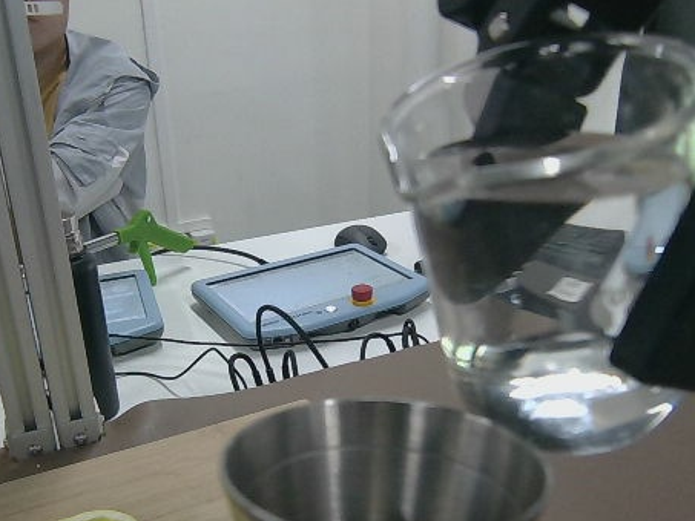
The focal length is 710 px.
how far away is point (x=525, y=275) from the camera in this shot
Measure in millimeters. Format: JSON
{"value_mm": 120}
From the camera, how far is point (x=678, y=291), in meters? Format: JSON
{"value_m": 0.105}
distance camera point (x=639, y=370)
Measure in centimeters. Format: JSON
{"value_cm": 11.1}
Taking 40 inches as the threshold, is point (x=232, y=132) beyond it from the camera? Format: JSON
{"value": true}
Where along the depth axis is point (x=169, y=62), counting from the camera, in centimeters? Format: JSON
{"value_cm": 240.8}
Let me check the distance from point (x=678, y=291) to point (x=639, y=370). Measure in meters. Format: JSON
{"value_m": 0.014}
